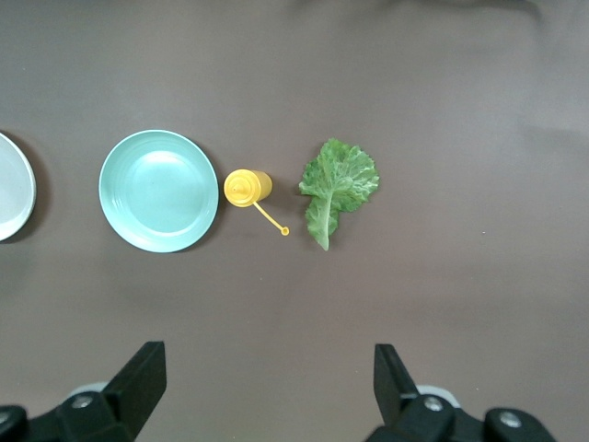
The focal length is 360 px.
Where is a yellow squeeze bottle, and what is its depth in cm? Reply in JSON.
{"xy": [246, 188], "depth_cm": 44.3}
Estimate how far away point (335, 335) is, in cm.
62.3
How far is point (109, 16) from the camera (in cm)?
56.4
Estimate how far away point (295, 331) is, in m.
0.625
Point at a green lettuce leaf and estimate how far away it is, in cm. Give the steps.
Location: (340, 180)
Edges: (306, 220), (362, 151)
Apparent size = √((362 - 306)² + (220 - 151)²) = 89 px
Real size ≈ 14.3 cm
Depth = focal length × real size / apparent size = 360 × 14.3 / 89 = 57.8 cm
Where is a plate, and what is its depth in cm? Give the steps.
Location: (158, 186)
Edges: (158, 130), (158, 251)
Apparent size = 251 - 130 = 121 px
Real size ≈ 19.8 cm
Depth = focal length × real size / apparent size = 360 × 19.8 / 121 = 58.9 cm
